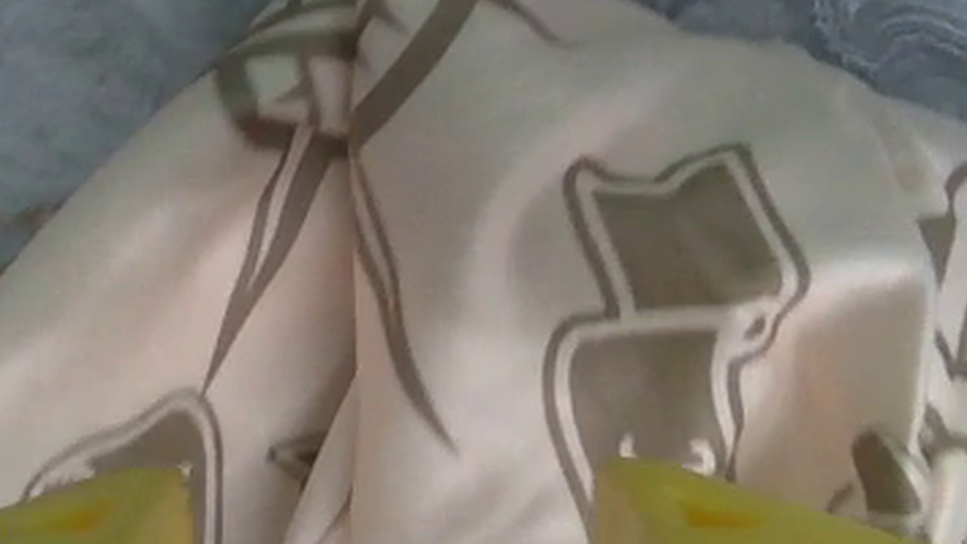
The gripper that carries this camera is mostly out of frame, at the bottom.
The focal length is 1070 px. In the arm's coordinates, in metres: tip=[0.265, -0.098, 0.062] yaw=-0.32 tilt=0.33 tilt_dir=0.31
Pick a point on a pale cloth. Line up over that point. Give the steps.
Pale cloth: at (479, 229)
Where the gripper would land: (290, 311)
Gap right in the picture ≈ 0.016 m
Gap up in the picture ≈ 0.019 m
Picture right, in the arm's axes = (cos(yaw), sin(yaw)) = (cos(-0.32), sin(-0.32)) = (0.949, -0.315)
Picture up, in the arm's axes = (-sin(yaw), cos(yaw)) = (0.315, 0.949)
Move = gap right * picture right + gap up * picture up = 0.016 * (0.949, -0.315) + 0.019 * (0.315, 0.949) = (0.021, 0.013) m
Target = tip + move = (0.265, -0.098) + (0.021, 0.013) = (0.286, -0.085) m
Distance to move = sqrt(0.021^2 + 0.013^2) = 0.025 m
Lined up before the move (within 0.02 m)? 0.025 >= 0.02, so no
